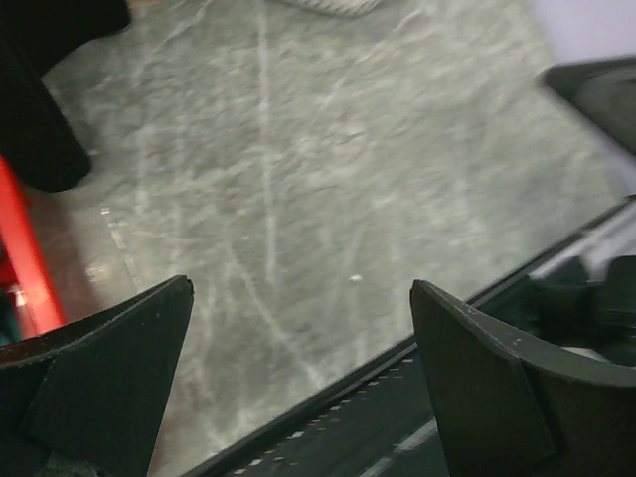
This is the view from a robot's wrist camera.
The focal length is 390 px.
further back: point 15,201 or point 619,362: Point 619,362.
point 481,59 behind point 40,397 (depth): 41.9 centimetres.
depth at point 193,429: 29.6 centimetres.
